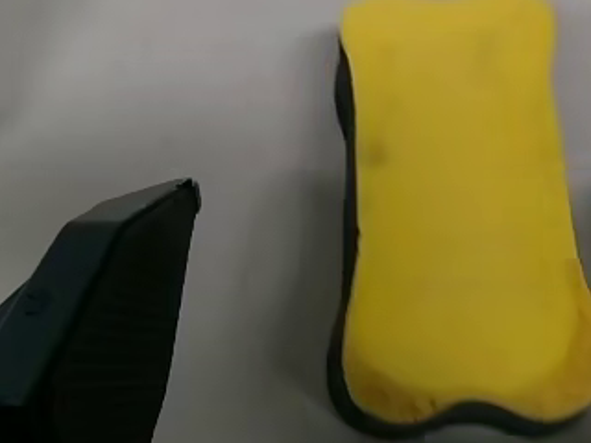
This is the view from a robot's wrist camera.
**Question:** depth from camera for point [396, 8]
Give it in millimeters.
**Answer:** 109 millimeters.

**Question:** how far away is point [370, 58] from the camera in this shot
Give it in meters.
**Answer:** 0.106 meters.

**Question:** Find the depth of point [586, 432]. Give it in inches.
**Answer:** 3.9 inches.

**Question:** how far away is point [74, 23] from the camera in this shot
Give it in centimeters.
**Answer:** 12.6 centimeters.

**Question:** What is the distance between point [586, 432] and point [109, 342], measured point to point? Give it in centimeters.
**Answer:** 6.4 centimeters.

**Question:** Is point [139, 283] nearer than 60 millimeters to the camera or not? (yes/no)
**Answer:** No.

